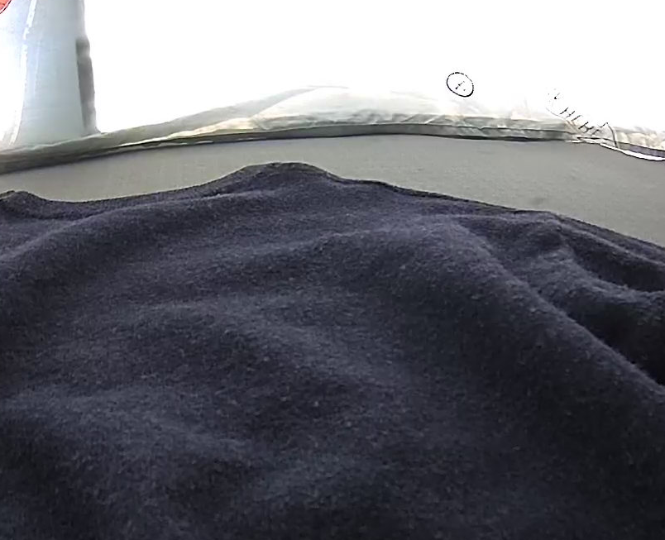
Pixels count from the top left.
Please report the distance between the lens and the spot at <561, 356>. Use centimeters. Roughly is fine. 18 cm
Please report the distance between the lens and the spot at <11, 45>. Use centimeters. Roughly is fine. 48 cm
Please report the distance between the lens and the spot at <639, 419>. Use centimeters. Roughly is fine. 15 cm
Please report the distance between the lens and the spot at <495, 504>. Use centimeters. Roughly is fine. 15 cm
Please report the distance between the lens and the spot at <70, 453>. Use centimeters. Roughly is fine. 15 cm
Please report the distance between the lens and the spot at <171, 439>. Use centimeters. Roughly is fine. 16 cm
